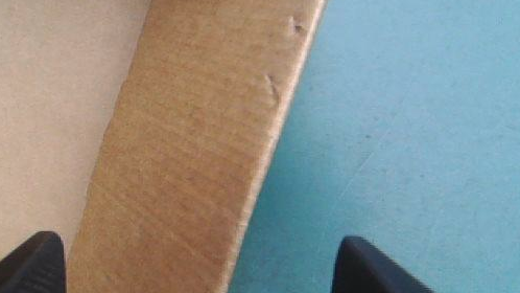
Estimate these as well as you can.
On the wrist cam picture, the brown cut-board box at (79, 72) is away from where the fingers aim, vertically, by 0.7 cm up.
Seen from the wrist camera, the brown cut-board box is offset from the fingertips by 6.2 cm to the left.
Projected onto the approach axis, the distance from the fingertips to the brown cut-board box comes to 16.3 cm.
